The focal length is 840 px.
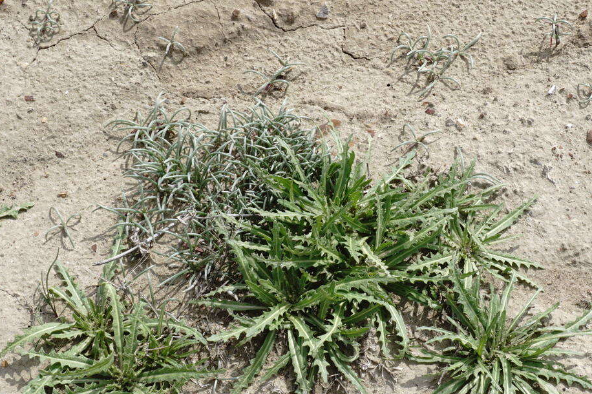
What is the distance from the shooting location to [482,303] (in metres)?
2.65

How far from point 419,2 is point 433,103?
1.46ft

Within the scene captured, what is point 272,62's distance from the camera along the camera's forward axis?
313 cm

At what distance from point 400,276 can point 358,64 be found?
898 millimetres

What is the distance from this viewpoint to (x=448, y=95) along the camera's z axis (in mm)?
3043

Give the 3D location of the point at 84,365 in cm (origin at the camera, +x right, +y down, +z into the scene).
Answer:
(-64, 51, 254)

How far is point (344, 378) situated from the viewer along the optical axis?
8.45 ft

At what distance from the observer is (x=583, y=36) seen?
3.11 m

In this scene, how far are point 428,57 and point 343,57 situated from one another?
0.31 metres

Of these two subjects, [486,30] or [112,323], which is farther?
[486,30]

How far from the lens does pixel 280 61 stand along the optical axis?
3125 millimetres

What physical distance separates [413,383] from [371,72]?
3.84ft

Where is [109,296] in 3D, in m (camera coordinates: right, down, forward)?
(-0.59, 0.32, 2.67)

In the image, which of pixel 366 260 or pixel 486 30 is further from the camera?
pixel 486 30

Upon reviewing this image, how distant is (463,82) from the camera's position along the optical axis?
3.07 m

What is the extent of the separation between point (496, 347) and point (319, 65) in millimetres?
1225

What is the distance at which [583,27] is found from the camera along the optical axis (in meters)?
3.13

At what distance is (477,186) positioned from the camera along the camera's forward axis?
2.87 metres

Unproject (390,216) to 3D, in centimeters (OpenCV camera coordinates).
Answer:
(30, 6, 267)

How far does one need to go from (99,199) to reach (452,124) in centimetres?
125
